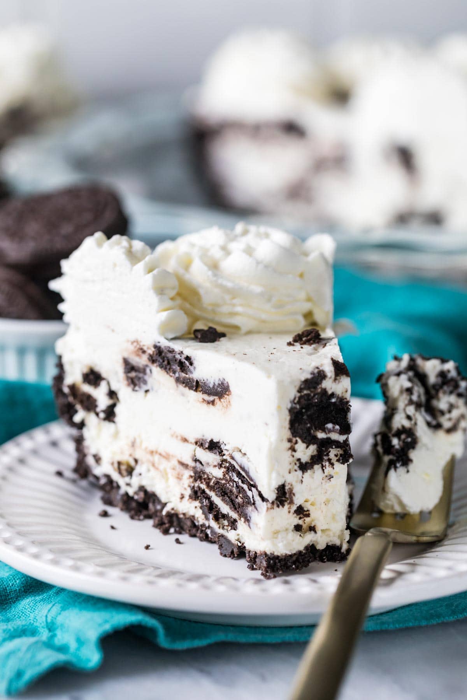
<question>How long is the crushed oreo crumb seen at x=309, y=338 in reality (centimeters)? Number only.</question>
<answer>1.1</answer>
<question>What's the biggest dimension of the whipped cream swirl seen at x=250, y=279 (centimeters)? Number only.</question>
<answer>5.0</answer>
